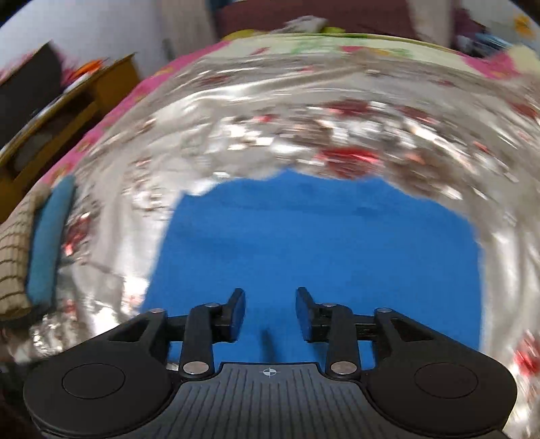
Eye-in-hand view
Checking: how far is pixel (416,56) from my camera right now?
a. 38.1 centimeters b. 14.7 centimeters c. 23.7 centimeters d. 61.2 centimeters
d
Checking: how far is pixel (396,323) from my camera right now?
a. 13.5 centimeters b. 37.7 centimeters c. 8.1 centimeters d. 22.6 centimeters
c
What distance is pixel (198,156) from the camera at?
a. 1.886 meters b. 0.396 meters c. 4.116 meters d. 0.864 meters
b
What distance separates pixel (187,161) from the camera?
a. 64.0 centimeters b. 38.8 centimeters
b
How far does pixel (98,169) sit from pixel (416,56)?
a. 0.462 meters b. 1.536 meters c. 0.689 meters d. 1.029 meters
d
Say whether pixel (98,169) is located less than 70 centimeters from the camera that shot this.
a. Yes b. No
a
